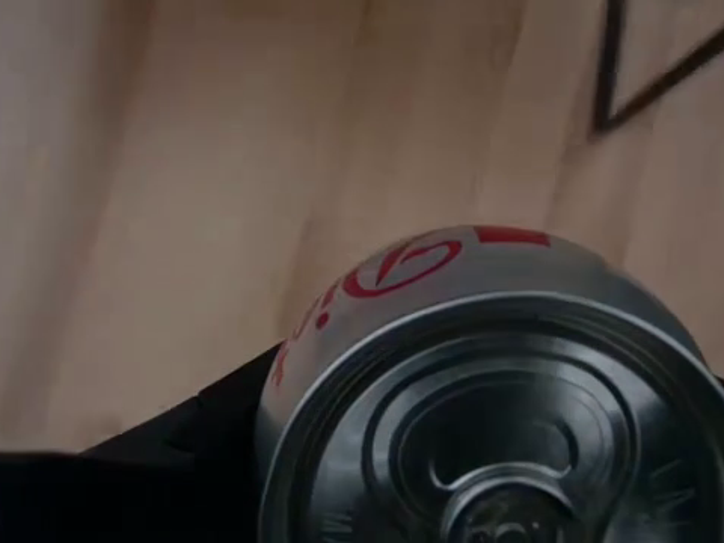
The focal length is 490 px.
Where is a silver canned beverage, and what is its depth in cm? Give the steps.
Pixel: (496, 408)
Opposite edges: (267, 384), (717, 384)
Size in the image = 717 - 267 = 450 px
Real size ~ 6.4 cm
Distance from the camera = focal length * real size / size in the image = 490 * 6.4 / 450 = 7.0 cm
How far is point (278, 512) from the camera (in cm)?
6.5
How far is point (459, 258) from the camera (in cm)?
7.2
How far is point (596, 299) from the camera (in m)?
0.065
